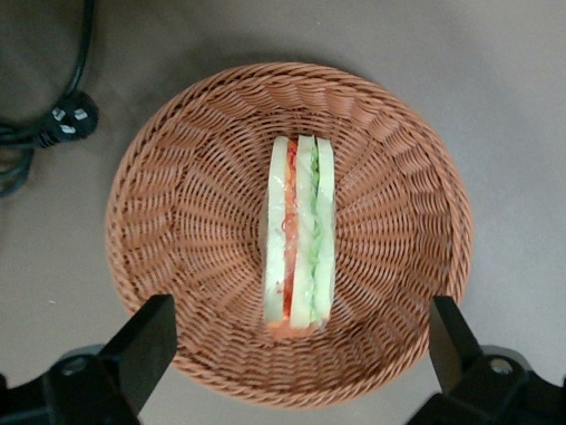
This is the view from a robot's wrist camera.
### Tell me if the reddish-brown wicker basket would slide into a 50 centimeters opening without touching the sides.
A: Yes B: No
A: Yes

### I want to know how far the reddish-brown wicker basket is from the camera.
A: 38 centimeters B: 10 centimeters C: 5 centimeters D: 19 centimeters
A: 38 centimeters

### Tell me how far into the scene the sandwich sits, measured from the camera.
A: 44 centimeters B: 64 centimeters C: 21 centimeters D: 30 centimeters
D: 30 centimeters

